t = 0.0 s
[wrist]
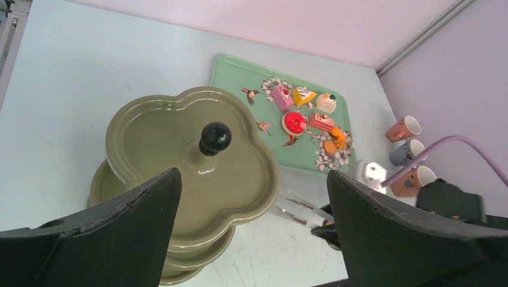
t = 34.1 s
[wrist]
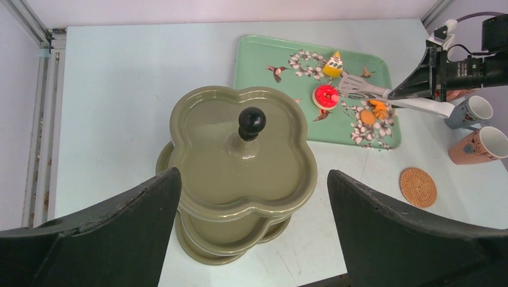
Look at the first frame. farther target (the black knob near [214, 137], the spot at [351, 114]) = The spot at [351, 114]
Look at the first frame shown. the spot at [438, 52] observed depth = 87 centimetres
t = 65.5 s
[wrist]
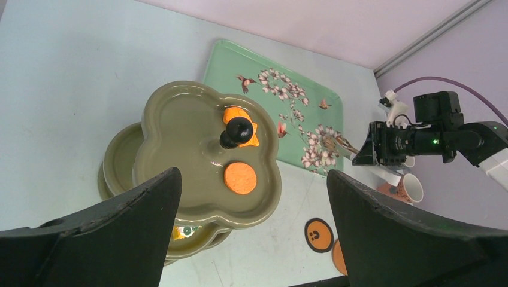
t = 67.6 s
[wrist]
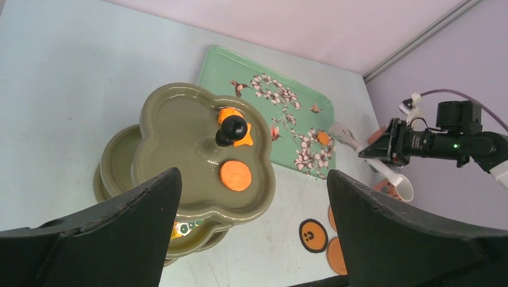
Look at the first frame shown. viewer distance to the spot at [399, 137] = 84 centimetres
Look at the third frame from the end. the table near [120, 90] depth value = 61 centimetres
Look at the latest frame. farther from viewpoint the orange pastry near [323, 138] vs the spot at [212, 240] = The orange pastry near [323, 138]
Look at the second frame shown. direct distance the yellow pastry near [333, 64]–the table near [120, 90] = 55 centimetres
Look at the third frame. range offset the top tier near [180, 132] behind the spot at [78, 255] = 24 centimetres
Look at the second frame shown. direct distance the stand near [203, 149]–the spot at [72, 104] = 45 centimetres
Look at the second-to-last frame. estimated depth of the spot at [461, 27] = 80 centimetres
